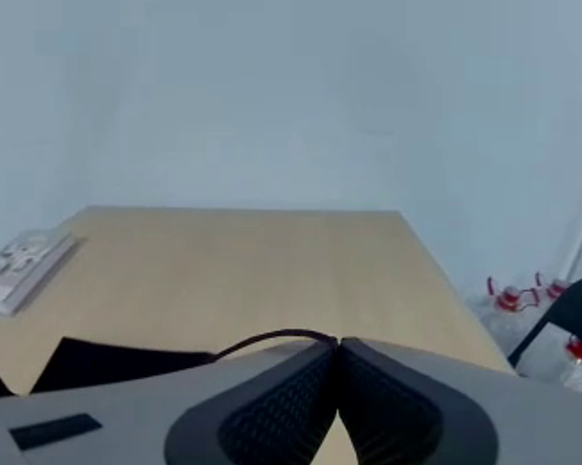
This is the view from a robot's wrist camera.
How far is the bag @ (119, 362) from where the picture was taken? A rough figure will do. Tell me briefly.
That's 327 mm.
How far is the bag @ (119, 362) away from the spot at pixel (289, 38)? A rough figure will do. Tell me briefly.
It comes to 715 mm.
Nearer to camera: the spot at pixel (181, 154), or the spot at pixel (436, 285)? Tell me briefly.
The spot at pixel (436, 285) is in front.
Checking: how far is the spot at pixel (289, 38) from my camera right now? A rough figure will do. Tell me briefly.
About 564 mm.
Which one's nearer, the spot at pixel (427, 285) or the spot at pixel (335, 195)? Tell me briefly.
Looks like the spot at pixel (427, 285).
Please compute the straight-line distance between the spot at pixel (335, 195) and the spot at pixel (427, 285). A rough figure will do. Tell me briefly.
Roughly 387 mm.
